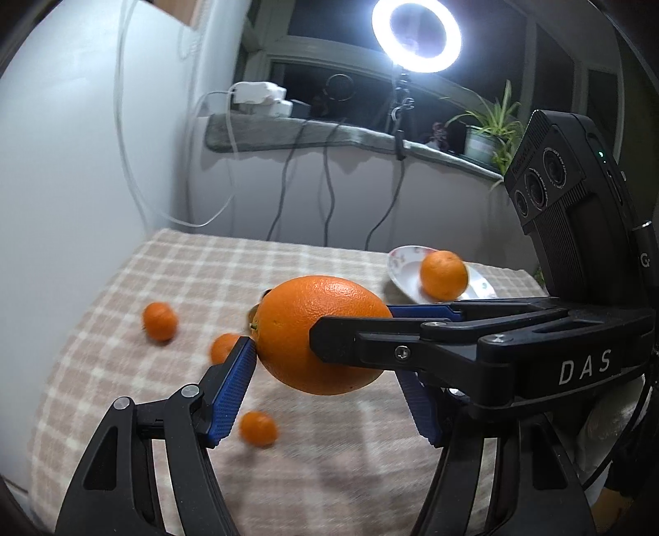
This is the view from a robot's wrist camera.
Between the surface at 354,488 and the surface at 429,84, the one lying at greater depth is the surface at 429,84.
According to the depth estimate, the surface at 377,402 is 19.4 cm from the camera.
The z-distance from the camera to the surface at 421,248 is 39.3 cm.
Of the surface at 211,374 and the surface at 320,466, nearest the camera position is the surface at 211,374.
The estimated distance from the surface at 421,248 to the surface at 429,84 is 116.0 cm.
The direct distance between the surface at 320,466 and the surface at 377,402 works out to 7.6 cm.
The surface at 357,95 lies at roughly 104.7 cm from the camera.
